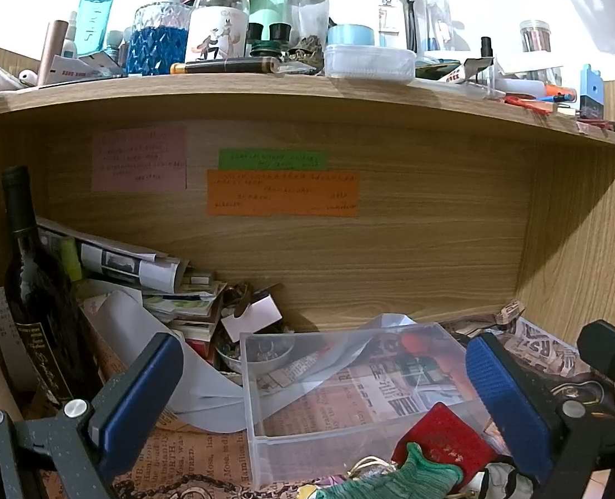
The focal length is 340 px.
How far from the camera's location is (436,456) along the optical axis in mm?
243

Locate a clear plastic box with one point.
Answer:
(324, 396)

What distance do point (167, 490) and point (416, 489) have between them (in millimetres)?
214

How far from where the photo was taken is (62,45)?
0.218m

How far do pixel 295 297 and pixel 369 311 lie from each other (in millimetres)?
119

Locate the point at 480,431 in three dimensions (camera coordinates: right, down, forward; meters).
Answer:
(0.186, 0.201, 0.300)

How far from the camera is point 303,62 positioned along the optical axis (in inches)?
9.51

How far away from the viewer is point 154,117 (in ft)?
1.194

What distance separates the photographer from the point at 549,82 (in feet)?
1.093

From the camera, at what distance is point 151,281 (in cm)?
33.3

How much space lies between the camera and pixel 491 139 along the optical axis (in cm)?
46.4

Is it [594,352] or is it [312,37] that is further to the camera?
[312,37]

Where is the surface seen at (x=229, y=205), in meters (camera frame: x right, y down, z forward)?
(-0.105, -0.059, 0.449)

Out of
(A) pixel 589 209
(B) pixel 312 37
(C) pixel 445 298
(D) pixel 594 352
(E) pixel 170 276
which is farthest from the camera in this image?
(C) pixel 445 298

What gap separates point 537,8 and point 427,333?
1.967 ft

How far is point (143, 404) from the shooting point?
0.078 m

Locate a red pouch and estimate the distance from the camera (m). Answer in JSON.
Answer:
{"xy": [442, 441], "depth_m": 0.247}

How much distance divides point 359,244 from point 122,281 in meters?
0.319

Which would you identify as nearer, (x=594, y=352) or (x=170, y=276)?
(x=594, y=352)

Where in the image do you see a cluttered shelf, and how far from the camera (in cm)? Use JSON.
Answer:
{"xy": [268, 85], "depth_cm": 21.6}

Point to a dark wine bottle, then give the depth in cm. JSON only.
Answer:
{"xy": [36, 291], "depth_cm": 22.5}
